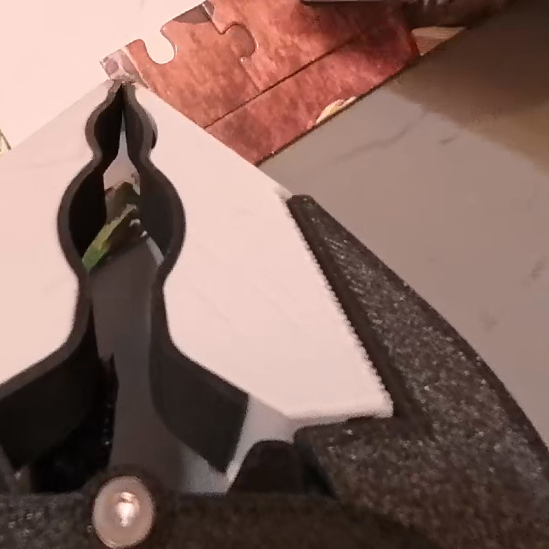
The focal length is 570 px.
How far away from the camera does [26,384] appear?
0.066 m

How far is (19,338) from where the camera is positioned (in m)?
0.070

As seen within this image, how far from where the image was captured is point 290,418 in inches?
2.79

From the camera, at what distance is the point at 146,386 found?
0.487 feet

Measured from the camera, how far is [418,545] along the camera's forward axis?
0.061 meters

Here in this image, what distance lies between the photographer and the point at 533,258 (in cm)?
18.3

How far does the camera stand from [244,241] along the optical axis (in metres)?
0.089

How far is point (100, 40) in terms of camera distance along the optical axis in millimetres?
144
